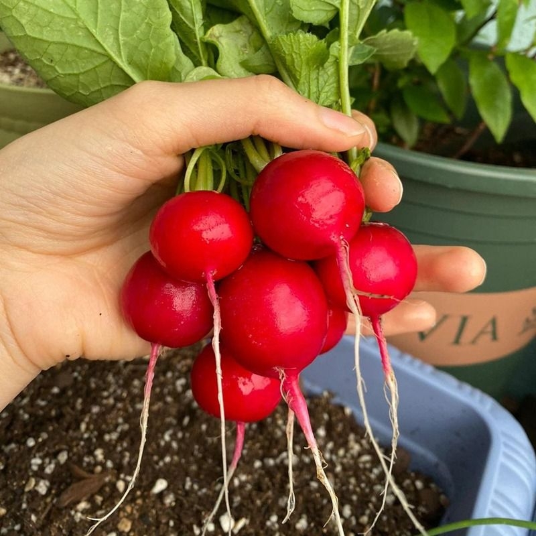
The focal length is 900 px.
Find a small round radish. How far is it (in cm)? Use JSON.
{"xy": [202, 254], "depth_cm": 24.2}
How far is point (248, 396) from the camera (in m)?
0.280
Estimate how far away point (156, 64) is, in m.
0.276
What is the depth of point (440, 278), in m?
0.314
